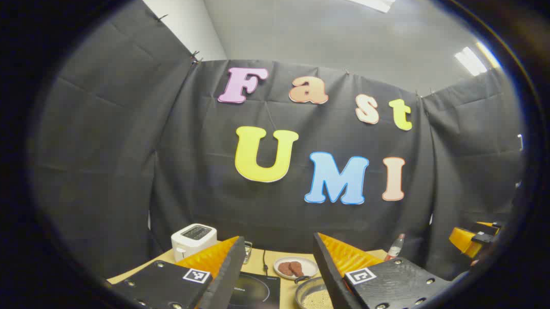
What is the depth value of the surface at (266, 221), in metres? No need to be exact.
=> Around 0.88m.
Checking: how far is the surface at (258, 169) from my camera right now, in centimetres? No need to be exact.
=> The surface at (258, 169) sits about 92cm away.
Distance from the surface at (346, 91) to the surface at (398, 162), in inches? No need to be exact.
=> Estimated: 27in.
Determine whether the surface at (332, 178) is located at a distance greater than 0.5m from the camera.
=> Yep
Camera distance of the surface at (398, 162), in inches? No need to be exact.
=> About 36in from the camera.
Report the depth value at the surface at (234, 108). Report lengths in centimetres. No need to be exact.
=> Close to 97cm.
